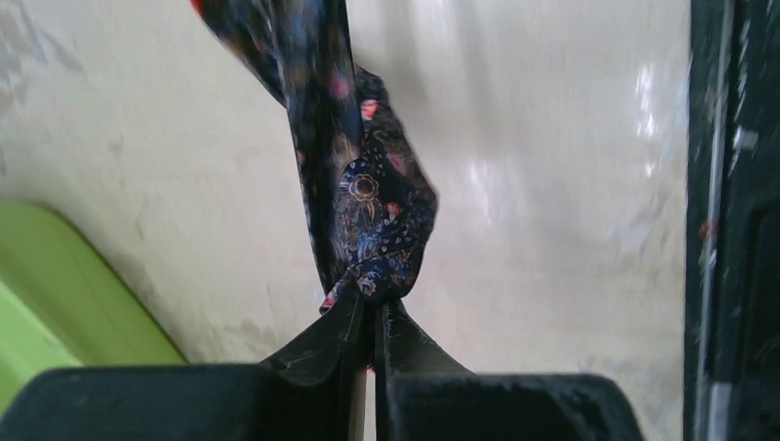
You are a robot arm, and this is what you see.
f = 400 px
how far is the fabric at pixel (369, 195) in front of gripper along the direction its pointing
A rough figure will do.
Roughly 10 mm.
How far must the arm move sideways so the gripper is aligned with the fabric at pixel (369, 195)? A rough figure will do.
Left 1 mm.
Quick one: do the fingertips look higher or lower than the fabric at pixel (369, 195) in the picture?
Lower.
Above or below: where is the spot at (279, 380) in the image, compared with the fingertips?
Below.
